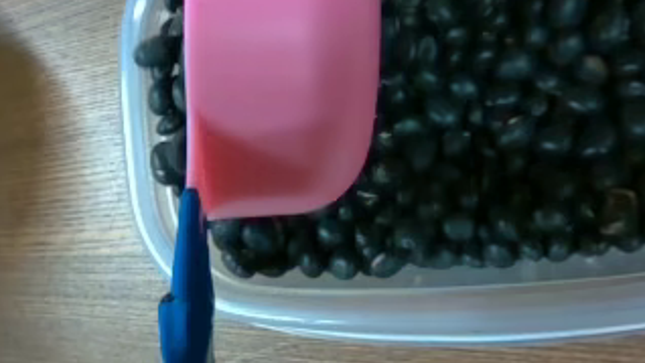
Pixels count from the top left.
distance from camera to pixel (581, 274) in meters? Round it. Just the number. 0.17
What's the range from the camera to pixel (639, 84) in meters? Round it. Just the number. 0.18
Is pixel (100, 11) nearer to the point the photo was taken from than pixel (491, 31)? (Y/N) N
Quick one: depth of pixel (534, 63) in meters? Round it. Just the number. 0.19
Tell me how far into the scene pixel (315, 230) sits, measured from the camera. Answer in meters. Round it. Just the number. 0.18
